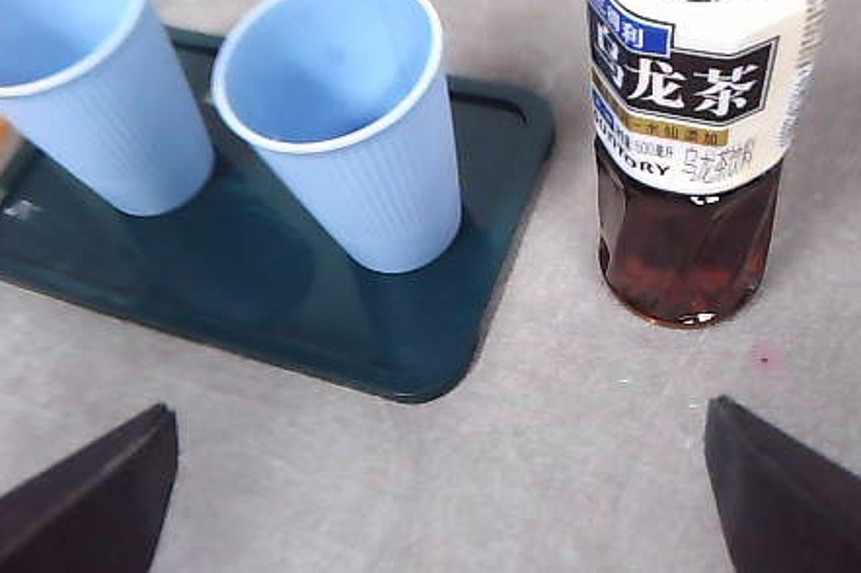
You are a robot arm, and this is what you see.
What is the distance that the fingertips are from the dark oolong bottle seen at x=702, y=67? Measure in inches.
5.3 inches
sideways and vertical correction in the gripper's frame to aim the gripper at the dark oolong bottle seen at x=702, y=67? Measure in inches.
right 2.5 inches / up 1.1 inches
